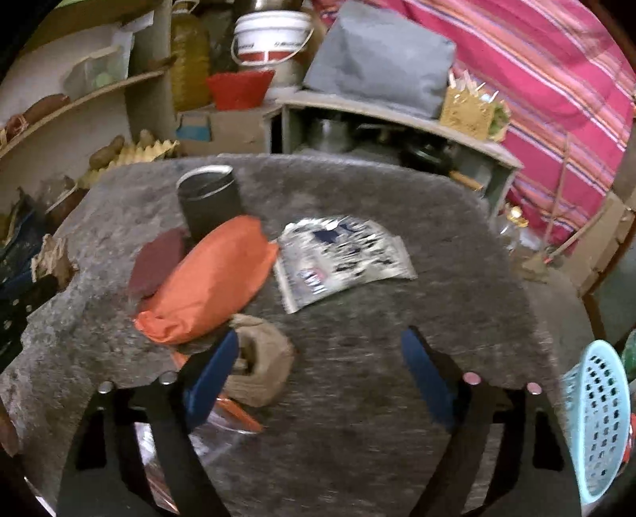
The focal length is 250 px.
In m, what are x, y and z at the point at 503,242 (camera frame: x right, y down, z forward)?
(0.267, -0.027, 0.281)

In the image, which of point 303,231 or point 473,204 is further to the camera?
point 473,204

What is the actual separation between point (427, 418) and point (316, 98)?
31.52 inches

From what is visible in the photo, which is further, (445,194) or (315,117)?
(315,117)

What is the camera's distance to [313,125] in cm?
75.2

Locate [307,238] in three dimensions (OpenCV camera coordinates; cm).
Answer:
(-1.1, -2.1, 23.1)

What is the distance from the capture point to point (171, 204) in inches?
11.11

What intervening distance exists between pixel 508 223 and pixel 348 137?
76.5 cm

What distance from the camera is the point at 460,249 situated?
259mm

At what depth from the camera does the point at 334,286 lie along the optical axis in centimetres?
19.4

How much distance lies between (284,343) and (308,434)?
6.3 centimetres

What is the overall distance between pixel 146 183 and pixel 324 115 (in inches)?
25.42

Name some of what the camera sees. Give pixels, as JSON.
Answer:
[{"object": "blue basket", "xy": [600, 422]}]

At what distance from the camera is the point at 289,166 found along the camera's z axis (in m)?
0.35

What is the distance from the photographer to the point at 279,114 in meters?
0.65

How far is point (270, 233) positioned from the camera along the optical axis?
10.06 inches

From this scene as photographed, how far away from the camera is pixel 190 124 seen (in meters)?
0.61

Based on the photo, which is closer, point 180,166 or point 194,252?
point 194,252
